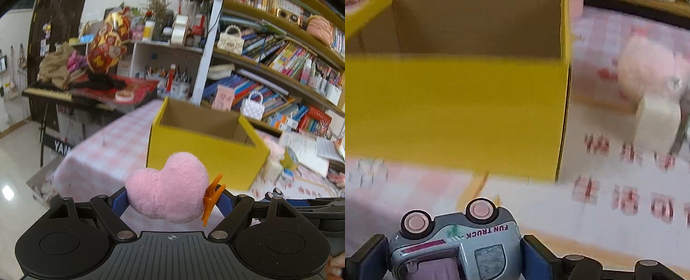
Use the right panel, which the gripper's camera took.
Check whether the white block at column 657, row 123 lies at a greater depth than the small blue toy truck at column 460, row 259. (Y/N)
Y

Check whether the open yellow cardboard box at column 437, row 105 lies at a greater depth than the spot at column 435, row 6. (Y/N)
N

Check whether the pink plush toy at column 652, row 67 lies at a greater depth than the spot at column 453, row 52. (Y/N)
N

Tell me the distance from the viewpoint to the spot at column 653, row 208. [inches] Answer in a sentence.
The spot at column 653, row 208 has a depth from the camera of 11 inches.

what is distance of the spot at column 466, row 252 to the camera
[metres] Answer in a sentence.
Relative to the camera, the spot at column 466, row 252 sits at a depth of 0.12 metres.

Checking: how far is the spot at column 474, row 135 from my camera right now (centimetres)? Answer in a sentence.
The z-distance from the camera to the spot at column 474, row 135 is 28 centimetres.

